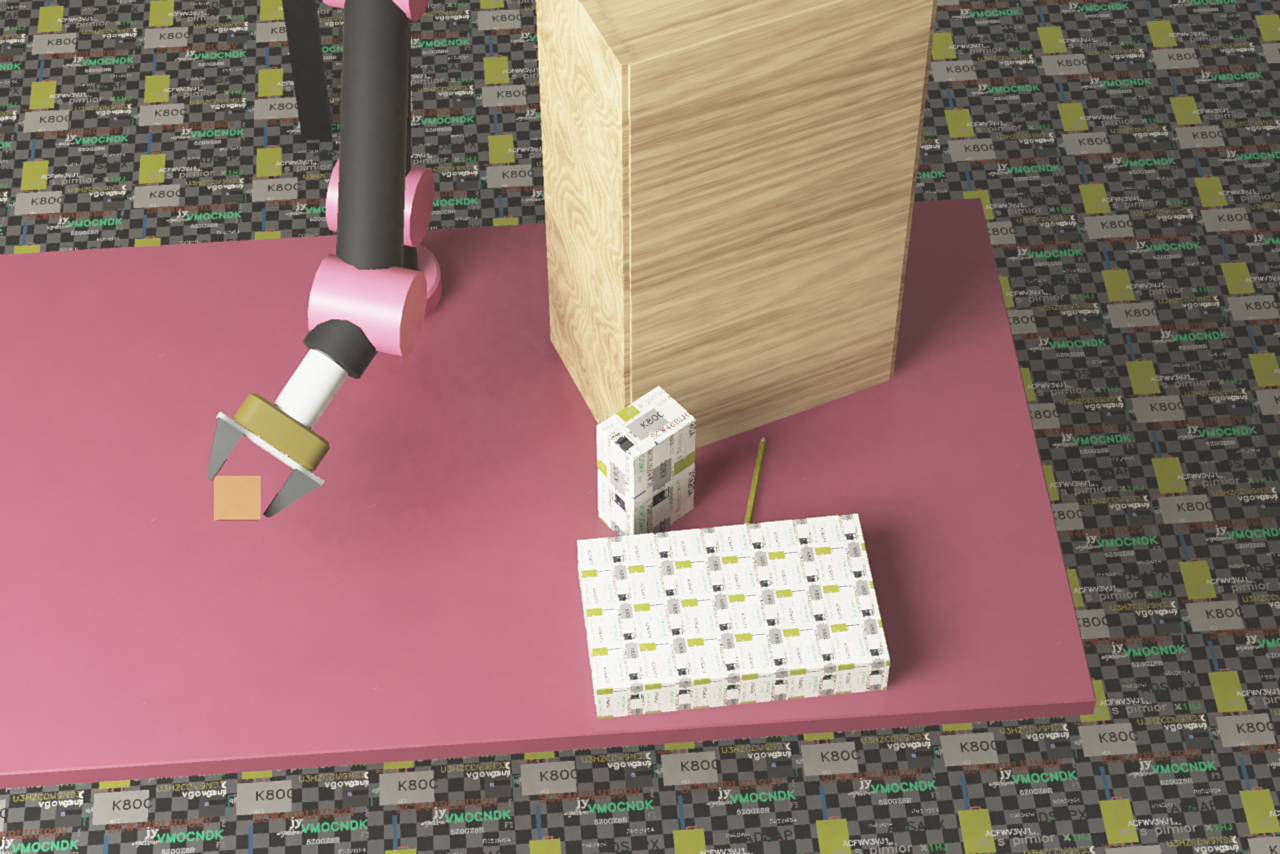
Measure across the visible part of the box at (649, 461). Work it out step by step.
Real span ≈ 10.5 cm
Opposite edges: (598, 461), (694, 461)
Span in the image = 694 − 598 = 96 px
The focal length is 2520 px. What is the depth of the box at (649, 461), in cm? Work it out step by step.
Distance = focal length × real span ÷ span in the image = 2520 × 10.5 ÷ 96 = 275.6 cm
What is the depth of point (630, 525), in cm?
274.0
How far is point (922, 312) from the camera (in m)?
2.991
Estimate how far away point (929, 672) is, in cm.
266.8
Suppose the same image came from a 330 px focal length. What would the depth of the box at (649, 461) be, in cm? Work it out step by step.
Distance = focal length × real span ÷ span in the image = 330 × 10.5 ÷ 96 = 36.1 cm
